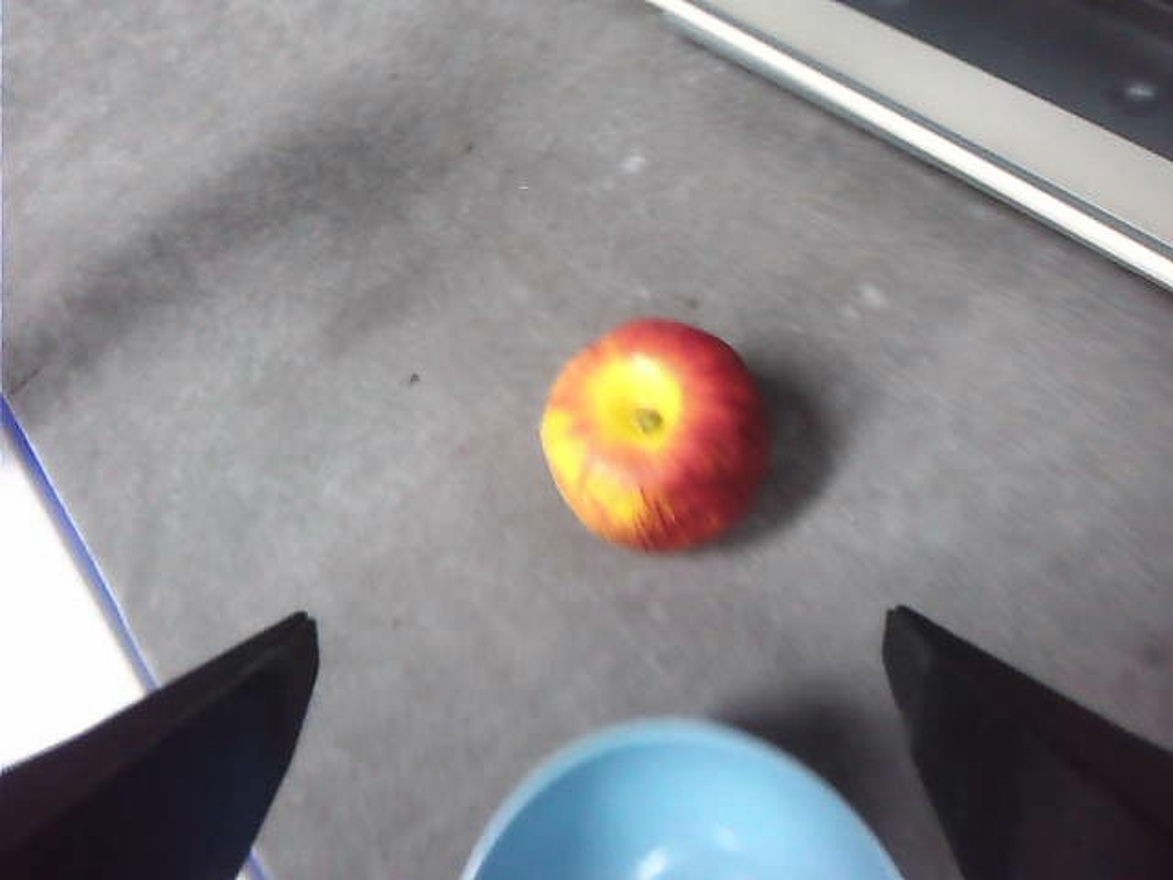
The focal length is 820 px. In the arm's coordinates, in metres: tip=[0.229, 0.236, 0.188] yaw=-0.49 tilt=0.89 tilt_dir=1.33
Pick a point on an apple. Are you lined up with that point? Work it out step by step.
Apple: pixel (657, 433)
Spot straight below the gripper: (721, 738)
Gap right in the image ≈ -0.013 m
Gap up in the image ≈ 0.086 m
Image right, in the arm's axes = (cos(yaw), sin(yaw)) = (cos(-0.49), sin(-0.49)) = (0.882, -0.471)
Image up, in the arm's axes = (-sin(yaw), cos(yaw)) = (0.471, 0.882)
Move = gap right · image right + gap up · image up = -0.013 · (0.882, -0.471) + 0.086 · (0.471, 0.882) = (0.029, 0.082) m
Goal = tip + move = (0.229, 0.236) + (0.029, 0.082) = (0.258, 0.318) m
Distance to move = √(0.029² + 0.082²) = 0.087 m
Lined up (within 0.02 m)? 0.087 ≥ 0.02, so no
